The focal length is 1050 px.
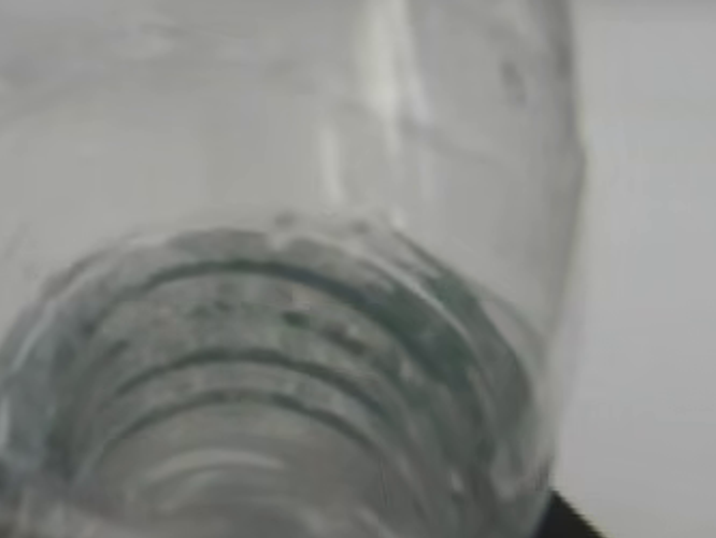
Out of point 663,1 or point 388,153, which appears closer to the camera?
point 388,153

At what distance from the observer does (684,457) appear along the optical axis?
0.206 metres

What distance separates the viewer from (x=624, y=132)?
11.81 inches

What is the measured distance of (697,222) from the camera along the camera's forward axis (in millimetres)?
266

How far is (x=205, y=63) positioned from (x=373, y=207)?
0.283ft

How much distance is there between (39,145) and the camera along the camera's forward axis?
28.6cm

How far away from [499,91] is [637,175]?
0.066 meters

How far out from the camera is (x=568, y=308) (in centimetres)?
25.3

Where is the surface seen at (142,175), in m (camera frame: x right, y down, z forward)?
(-0.057, -0.025, 0.276)

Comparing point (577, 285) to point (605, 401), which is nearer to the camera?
point (605, 401)

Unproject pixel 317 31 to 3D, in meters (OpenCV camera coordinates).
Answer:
(-0.014, -0.079, 0.351)

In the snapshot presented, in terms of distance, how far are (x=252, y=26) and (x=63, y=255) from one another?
129mm

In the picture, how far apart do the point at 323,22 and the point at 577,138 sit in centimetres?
10.1

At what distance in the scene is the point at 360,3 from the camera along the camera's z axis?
0.371m

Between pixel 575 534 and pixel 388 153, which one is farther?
pixel 388 153

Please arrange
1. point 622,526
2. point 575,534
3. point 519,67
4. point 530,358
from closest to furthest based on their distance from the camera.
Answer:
point 575,534
point 622,526
point 530,358
point 519,67

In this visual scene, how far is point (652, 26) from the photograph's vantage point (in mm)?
352

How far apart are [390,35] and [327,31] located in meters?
0.021

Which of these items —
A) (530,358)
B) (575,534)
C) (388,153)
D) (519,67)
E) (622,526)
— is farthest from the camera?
(519,67)

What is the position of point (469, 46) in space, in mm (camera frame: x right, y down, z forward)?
(37, -74, 357)

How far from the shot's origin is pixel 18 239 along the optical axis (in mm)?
254

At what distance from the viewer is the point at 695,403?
218 mm

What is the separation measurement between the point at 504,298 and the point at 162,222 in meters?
0.085
